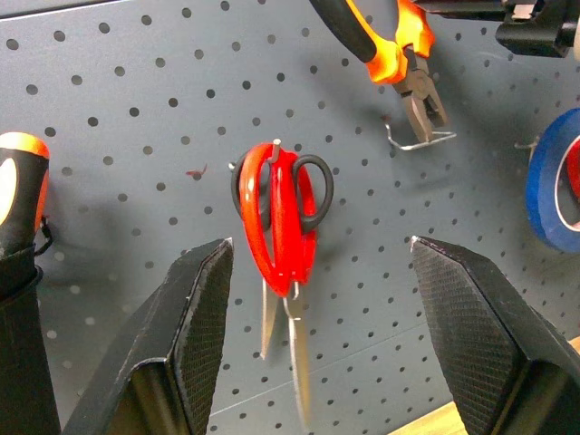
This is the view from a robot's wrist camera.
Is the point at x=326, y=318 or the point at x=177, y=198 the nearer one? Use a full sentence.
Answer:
From the camera's viewpoint, the closer of the point at x=326, y=318 and the point at x=177, y=198 is the point at x=177, y=198.
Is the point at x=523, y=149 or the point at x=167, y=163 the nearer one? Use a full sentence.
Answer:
From the camera's viewpoint, the closer of the point at x=523, y=149 and the point at x=167, y=163 is the point at x=167, y=163.
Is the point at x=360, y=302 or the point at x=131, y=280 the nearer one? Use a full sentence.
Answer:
From the camera's viewpoint, the closer of the point at x=360, y=302 and the point at x=131, y=280 is the point at x=131, y=280.
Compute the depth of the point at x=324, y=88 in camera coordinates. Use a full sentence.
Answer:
The estimated depth of the point at x=324, y=88 from the camera is 250 mm.
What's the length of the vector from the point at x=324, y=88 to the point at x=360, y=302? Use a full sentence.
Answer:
The distance separating the point at x=324, y=88 and the point at x=360, y=302 is roughly 173 mm.
